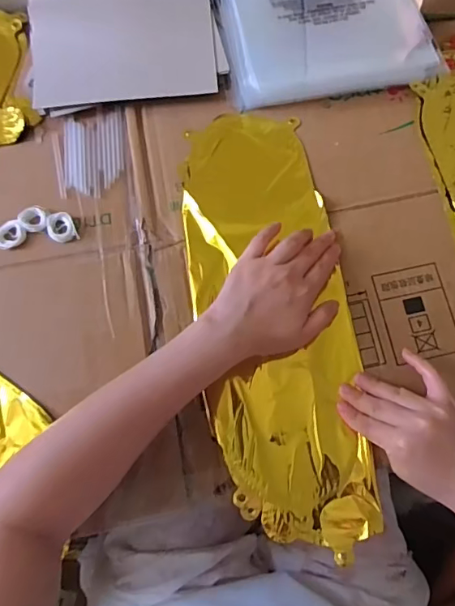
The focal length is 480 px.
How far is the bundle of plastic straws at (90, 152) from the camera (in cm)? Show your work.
Endpoints: (97, 111), (97, 197)
Real size ≈ 9.0 cm
Size in the image = 197 - 111 = 86 px
Distance from the camera = focal length × real size / size in the image = 480 × 9.0 / 86 = 50.2 cm
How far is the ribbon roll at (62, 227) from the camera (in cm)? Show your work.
Endpoints: (46, 229), (77, 229)
Real size ≈ 3.1 cm
Size in the image = 77 - 46 = 31 px
Distance from the camera = focal length × real size / size in the image = 480 × 3.1 / 31 = 48.0 cm
